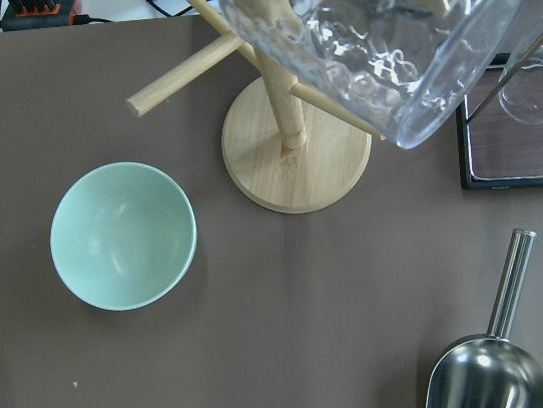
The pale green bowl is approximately 135mm in width.
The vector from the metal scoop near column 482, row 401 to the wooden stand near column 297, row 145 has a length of 288mm.
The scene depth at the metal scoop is 407mm.
